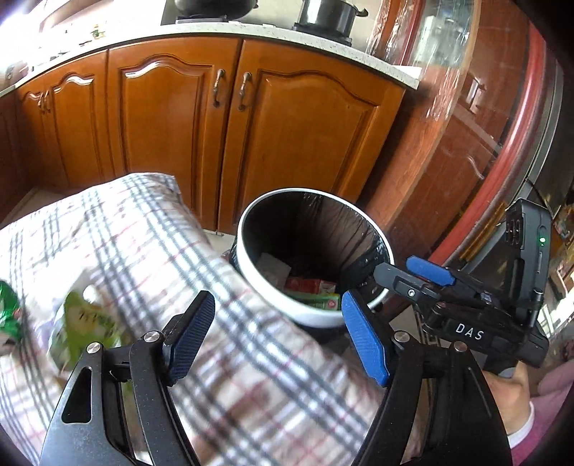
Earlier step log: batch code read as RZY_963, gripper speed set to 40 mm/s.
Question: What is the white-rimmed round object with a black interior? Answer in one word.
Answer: Bin

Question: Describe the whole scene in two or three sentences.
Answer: A table with a plaid cloth stands in front of wooden cabinets, with some green items at its left side. A white round bin with a dark inside sits beside the table and holds a few scraps. A black gripper reaches in from the bottom, and a hand is visible at the right edge.

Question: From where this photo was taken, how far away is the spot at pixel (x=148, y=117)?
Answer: 0.535m

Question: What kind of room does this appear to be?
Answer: A kitchen

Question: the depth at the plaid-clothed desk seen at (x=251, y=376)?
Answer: 0.156m

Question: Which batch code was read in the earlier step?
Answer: RZY_963

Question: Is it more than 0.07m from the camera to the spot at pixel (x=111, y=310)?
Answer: yes

